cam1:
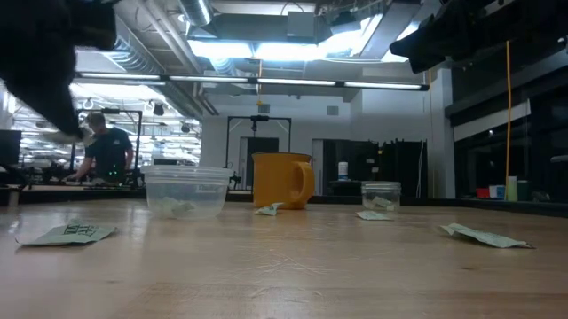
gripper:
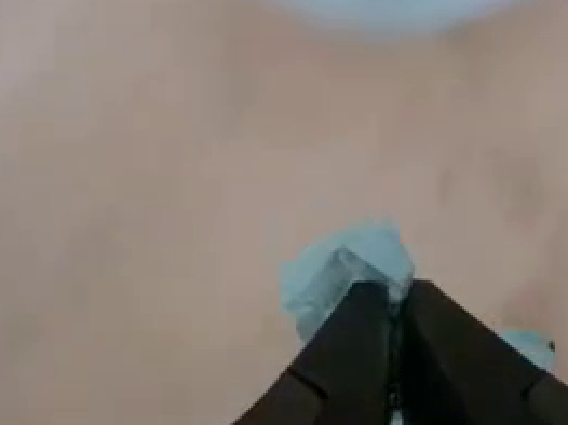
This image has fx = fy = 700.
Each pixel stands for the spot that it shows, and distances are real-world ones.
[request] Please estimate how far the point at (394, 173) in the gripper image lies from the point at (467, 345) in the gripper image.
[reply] 121 millimeters
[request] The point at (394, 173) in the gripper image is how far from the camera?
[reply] 198 millimeters
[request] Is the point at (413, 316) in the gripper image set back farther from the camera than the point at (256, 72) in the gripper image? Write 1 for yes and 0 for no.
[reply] 0
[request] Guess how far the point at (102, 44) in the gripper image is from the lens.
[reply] 201 millimeters
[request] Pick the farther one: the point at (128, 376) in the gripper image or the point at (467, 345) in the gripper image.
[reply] the point at (128, 376) in the gripper image
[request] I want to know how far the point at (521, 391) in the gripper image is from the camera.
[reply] 69 millimeters
